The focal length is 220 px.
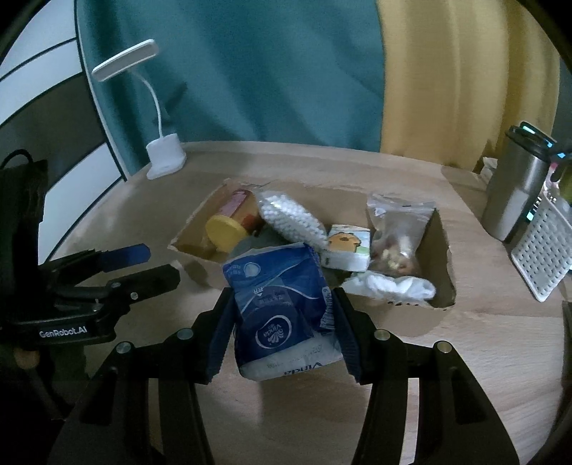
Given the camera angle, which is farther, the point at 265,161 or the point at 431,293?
the point at 265,161

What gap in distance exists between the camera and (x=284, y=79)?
37.3 centimetres

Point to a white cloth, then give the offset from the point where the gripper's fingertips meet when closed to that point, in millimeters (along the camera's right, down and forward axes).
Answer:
[390, 286], offset (89, 6, 34)

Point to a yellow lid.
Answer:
(225, 233)

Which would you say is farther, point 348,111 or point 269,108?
point 269,108

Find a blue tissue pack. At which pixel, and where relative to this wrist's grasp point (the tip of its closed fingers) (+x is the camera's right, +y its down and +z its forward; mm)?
(282, 304), offset (-1, -1, -22)

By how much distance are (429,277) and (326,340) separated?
14.6 centimetres

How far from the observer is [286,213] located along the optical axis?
0.639 feet

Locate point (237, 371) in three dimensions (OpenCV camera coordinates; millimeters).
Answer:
(-41, 125, 172)

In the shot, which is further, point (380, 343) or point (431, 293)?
point (431, 293)

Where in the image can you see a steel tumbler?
(515, 193)

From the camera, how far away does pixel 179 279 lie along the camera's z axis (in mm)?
142

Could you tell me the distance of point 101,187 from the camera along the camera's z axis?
0.47 metres

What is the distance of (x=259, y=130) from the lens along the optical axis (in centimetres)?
50.1

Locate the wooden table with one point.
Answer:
(483,358)

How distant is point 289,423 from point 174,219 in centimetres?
33.3

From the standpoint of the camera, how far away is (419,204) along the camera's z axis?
0.639 feet

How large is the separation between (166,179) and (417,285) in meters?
0.52

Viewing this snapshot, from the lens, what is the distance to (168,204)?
1.241 feet

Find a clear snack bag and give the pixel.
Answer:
(397, 236)

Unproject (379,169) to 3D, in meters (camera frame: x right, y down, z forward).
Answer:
(0.186, -0.126, 0.380)

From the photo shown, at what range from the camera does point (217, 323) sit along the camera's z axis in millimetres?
85

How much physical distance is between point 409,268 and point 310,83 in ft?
1.27
